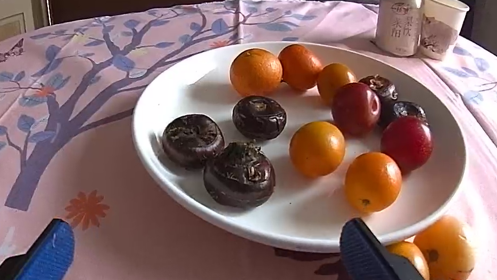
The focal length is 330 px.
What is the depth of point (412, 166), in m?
0.192
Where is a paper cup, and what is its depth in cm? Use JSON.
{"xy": [445, 12], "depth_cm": 32.4}
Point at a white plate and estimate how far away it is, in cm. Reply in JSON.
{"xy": [306, 212], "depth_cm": 18.6}
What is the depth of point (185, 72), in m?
0.299
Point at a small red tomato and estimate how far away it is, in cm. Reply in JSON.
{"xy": [407, 140], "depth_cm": 19.0}
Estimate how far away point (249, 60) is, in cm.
27.6
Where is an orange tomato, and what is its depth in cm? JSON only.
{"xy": [318, 147], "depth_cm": 19.5}
